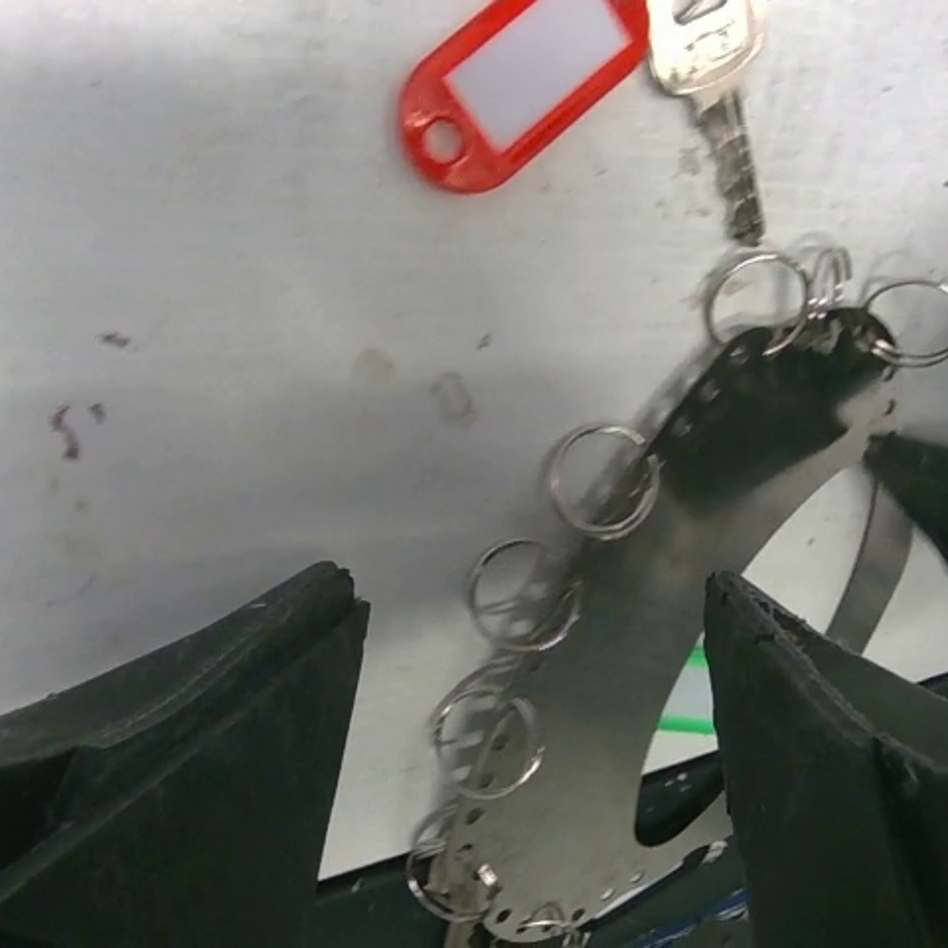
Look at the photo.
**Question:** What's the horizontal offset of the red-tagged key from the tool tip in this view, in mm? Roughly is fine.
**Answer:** Right: 2 millimeters

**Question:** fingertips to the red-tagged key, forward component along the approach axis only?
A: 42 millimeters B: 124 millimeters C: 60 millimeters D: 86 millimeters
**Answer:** C

